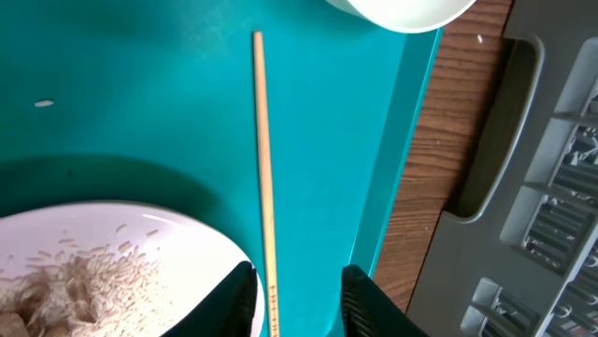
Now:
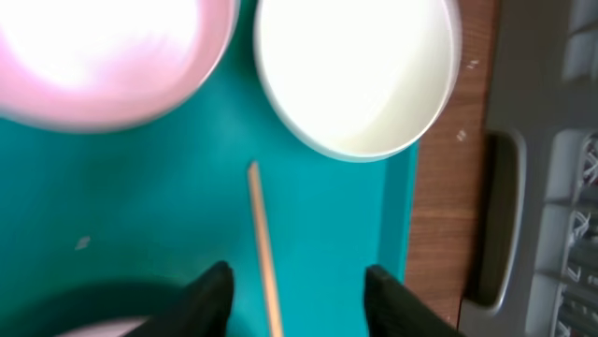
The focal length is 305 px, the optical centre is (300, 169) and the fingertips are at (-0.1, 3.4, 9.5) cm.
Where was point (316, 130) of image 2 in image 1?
out of view
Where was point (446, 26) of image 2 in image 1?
out of view
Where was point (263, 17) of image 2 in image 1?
out of view
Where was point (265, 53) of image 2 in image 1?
out of view
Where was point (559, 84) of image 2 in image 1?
out of view
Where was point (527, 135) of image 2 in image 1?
[548, 43]
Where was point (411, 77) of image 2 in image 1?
out of view
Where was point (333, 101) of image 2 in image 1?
out of view
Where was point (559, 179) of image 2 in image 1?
[573, 91]
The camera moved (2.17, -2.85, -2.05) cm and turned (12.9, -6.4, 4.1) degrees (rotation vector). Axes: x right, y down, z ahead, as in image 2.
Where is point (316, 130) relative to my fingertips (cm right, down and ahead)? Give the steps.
In image 1: out of view, so can't triangulate
Estimated depth ≈ 15.2 cm
Right of the camera = (x − centre x) × depth ÷ focal length = (316 − 300) × 15.2 ÷ 305 = 0.8 cm
Down from the camera = (y − centre y) × depth ÷ focal length = (130 − 169) × 15.2 ÷ 305 = -1.9 cm
Offset = (right, down, depth) − fingertips = (0.8, -1.9, 15.2) − (-0.1, 3.4, 9.5) = (0.9, -5.3, 5.7) cm
Would the fingertips close on that exact spot? no
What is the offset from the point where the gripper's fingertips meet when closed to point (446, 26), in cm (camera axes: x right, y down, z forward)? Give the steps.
In image 1: out of view, so can't triangulate
Estimated depth ≈ 16.8 cm
Right of the camera = (x − centre x) × depth ÷ focal length = (446 − 300) × 16.8 ÷ 305 = 8.0 cm
Down from the camera = (y − centre y) × depth ÷ focal length = (26 − 169) × 16.8 ÷ 305 = -7.9 cm
Offset = (right, down, depth) − fingertips = (8.0, -7.9, 16.8) − (-0.1, 3.4, 9.5) = (8.1, -11.3, 7.3) cm
Would the fingertips close on that exact spot? no
